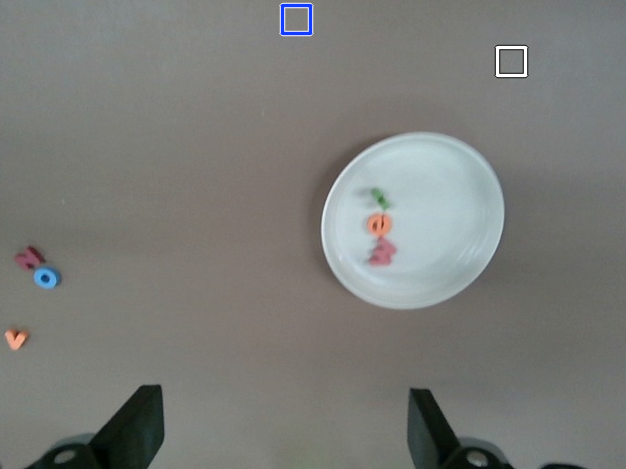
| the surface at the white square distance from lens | 41.8 centimetres |
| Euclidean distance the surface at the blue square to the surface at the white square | 21.8 centimetres |
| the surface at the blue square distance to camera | 40.3 centimetres |
